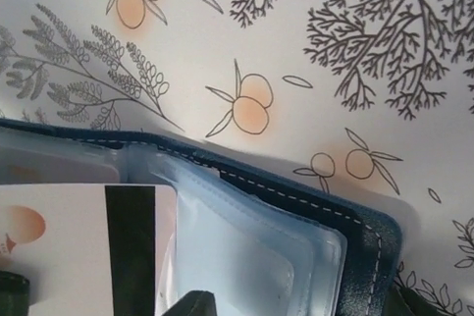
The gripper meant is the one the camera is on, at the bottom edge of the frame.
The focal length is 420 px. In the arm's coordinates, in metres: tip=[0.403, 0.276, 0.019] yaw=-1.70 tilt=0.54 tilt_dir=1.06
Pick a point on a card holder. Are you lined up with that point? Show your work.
Card holder: at (369, 230)
Spot straight below the gripper: (313, 304)
Offset right in the image ~ 0.012 m
Offset up in the image ~ 0.019 m
Image right, in the arm's axes = (cos(yaw), sin(yaw)) = (cos(-1.70), sin(-1.70)) = (-0.129, -0.992)
Image up, in the arm's axes = (-sin(yaw), cos(yaw)) = (0.992, -0.129)
Move = offset right * image right + offset up * image up = 0.012 * (-0.129, -0.992) + 0.019 * (0.992, -0.129) = (0.017, -0.014) m
Target = tip + move = (0.403, 0.276) + (0.017, -0.014) = (0.420, 0.262) m
Distance to move = sqrt(0.017**2 + (-0.014)**2) = 0.022 m
Lined up (within 0.02 m)? 0.022 >= 0.02, so no
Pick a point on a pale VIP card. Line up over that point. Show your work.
Pale VIP card: at (27, 228)
Spot straight below the gripper: (313, 304)
Offset right in the image ~ -0.073 m
Offset up in the image ~ 0.014 m
Image right, in the arm's axes = (cos(yaw), sin(yaw)) = (cos(-1.70), sin(-1.70)) = (-0.129, -0.992)
Image up, in the arm's axes = (-sin(yaw), cos(yaw)) = (0.992, -0.129)
Move = offset right * image right + offset up * image up = -0.073 * (-0.129, -0.992) + 0.014 * (0.992, -0.129) = (0.023, 0.071) m
Target = tip + move = (0.403, 0.276) + (0.023, 0.071) = (0.426, 0.347) m
Distance to move = sqrt(0.023**2 + 0.071**2) = 0.075 m
Lined up already (within 0.02 m)? 0.075 >= 0.02, so no
